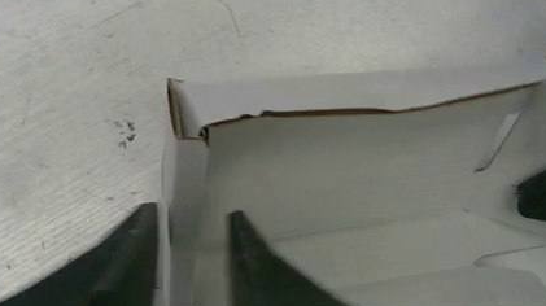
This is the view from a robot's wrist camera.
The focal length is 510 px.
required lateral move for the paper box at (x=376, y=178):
right
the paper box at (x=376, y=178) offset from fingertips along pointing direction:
4 centimetres
